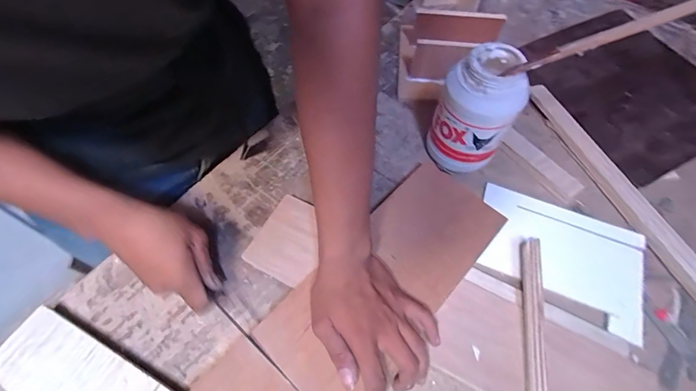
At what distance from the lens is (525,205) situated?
18.62 inches

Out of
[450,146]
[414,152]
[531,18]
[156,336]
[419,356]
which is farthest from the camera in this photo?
[531,18]

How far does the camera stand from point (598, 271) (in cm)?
43.2

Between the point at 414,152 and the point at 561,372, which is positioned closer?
the point at 561,372

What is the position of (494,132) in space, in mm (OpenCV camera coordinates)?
(175, -75, 423)

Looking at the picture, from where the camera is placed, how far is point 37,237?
1.07 m

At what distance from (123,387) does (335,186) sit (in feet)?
0.96

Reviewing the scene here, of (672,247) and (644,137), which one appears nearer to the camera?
(672,247)

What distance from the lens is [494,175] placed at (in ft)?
1.66

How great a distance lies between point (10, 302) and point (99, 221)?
1038 mm

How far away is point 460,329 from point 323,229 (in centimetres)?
18.8

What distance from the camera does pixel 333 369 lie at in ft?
1.17

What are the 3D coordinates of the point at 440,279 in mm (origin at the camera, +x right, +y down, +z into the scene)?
(107, 98, 409)

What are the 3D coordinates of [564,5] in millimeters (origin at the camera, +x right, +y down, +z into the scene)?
(434, -381, 709)

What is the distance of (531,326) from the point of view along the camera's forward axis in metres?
0.38

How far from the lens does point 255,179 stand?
499 millimetres

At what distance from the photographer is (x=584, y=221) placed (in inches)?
18.04

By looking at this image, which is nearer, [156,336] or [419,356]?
[419,356]

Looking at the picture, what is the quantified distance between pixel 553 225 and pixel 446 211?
0.470 ft

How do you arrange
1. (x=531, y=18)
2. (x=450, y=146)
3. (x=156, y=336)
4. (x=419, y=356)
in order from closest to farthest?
(x=419, y=356) < (x=156, y=336) < (x=450, y=146) < (x=531, y=18)

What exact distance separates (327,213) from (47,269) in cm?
117.5

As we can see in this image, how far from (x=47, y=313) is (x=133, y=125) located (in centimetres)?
23.0

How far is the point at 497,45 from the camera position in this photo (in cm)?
40.4
